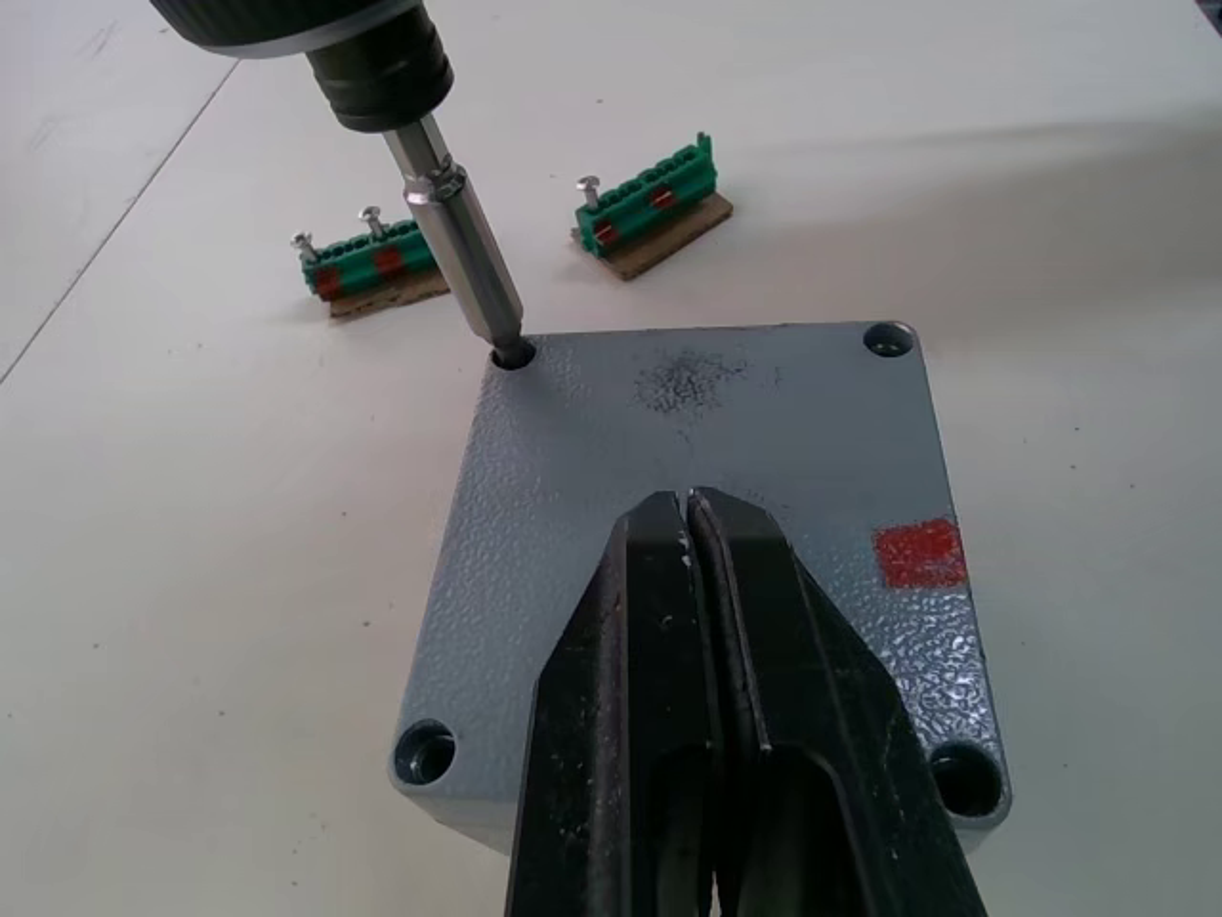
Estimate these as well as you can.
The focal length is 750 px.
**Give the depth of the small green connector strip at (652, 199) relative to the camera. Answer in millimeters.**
220 mm.

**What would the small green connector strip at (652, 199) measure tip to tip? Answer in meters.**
0.047 m.

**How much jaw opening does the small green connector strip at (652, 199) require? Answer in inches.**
0.6 in.

